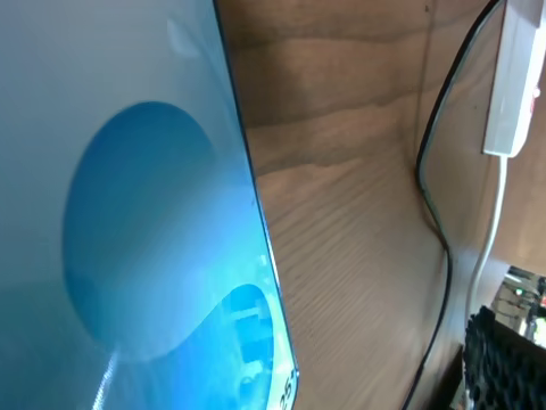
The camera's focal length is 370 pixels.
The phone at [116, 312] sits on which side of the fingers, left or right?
left
